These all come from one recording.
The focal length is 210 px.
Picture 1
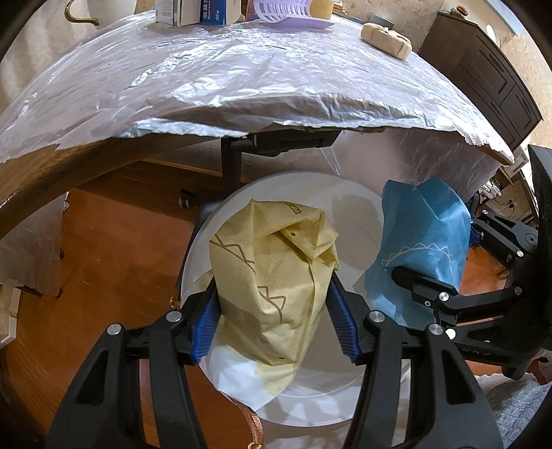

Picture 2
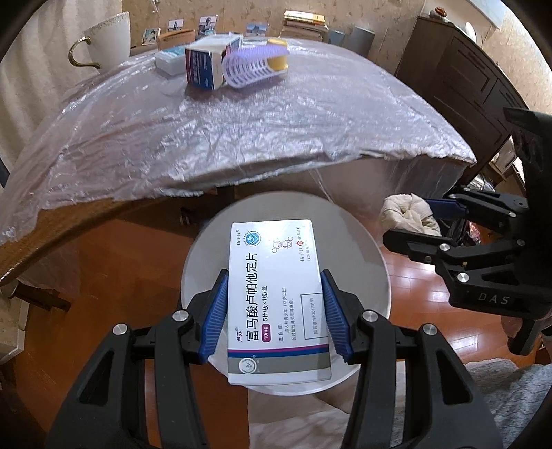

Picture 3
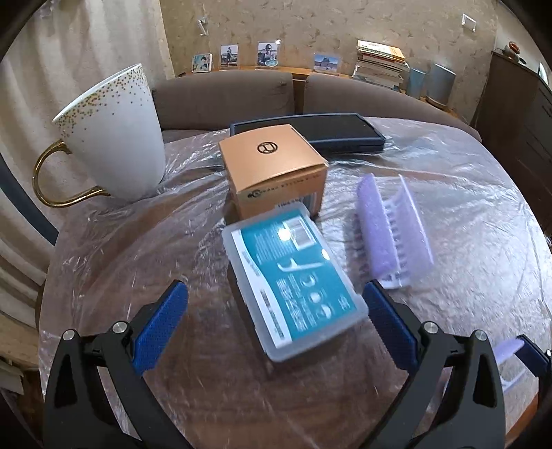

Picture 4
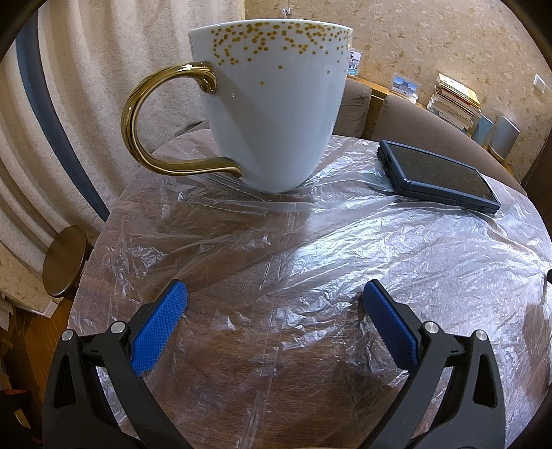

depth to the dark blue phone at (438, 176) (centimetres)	15.2
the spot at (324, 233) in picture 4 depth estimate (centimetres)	13.3
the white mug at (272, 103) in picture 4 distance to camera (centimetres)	8.3
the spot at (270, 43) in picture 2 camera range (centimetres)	17.7
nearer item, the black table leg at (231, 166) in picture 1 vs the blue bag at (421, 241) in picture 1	blue bag
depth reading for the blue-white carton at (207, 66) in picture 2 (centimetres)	14.6
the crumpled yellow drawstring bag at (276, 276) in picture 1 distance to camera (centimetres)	9.1
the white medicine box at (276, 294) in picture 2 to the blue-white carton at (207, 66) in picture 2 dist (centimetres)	19.4
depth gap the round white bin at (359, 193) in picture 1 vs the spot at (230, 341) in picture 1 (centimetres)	13.0
